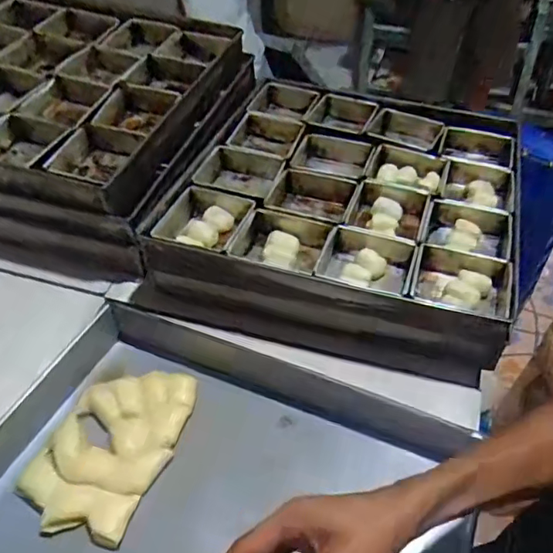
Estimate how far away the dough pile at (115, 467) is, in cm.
54.6
